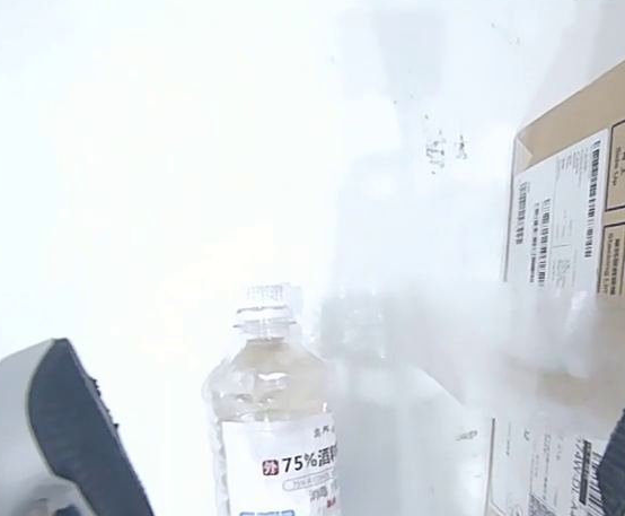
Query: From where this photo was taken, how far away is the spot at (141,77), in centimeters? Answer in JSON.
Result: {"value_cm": 30.8}
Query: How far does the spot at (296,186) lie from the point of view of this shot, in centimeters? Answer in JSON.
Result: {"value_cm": 30.9}
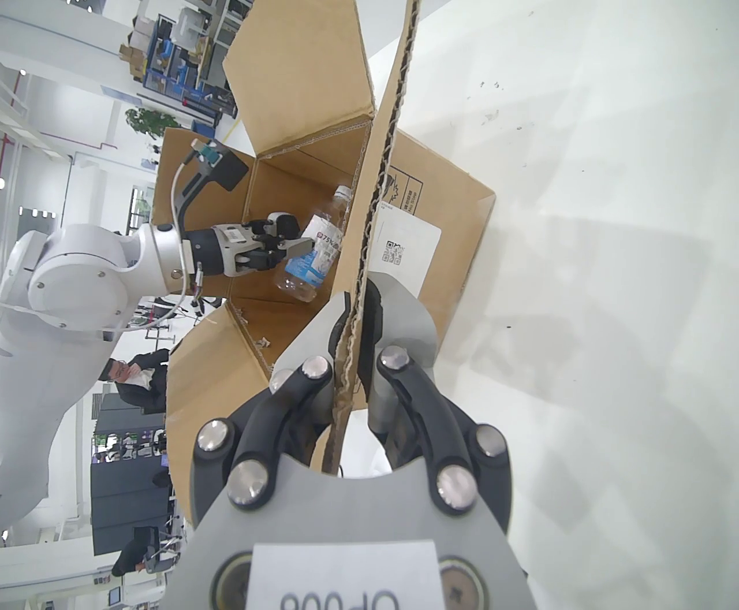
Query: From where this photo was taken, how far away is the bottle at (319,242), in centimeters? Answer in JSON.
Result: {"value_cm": 37.1}
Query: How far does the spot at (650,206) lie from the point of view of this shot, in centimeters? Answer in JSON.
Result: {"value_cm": 17.5}
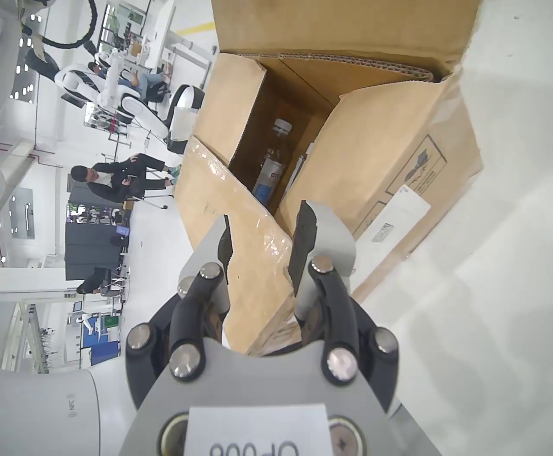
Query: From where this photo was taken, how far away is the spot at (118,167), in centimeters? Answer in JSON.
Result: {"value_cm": 223.4}
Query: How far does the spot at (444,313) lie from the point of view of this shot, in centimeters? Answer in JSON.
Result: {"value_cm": 18.3}
